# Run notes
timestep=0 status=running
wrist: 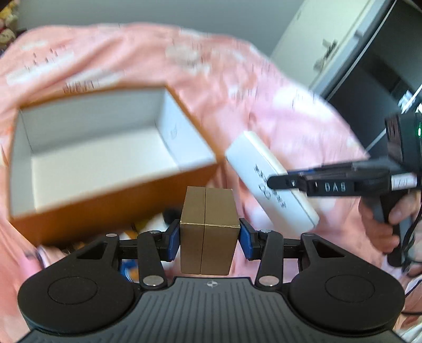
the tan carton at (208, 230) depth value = 4.9 in.
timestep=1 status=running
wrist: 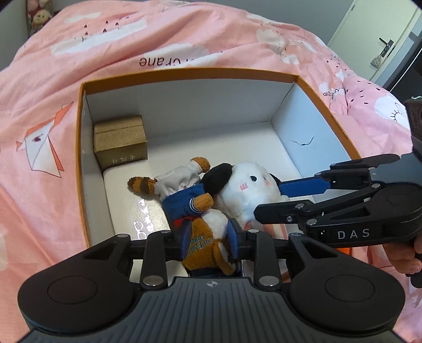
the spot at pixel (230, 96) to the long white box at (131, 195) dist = 6.9 in.
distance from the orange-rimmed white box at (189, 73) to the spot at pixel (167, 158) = 4.5 in.
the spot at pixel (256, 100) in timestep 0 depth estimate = 24.4 in.
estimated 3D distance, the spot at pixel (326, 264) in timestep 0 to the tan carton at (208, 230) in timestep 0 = 3.1 in.
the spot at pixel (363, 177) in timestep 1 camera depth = 5.5 in.
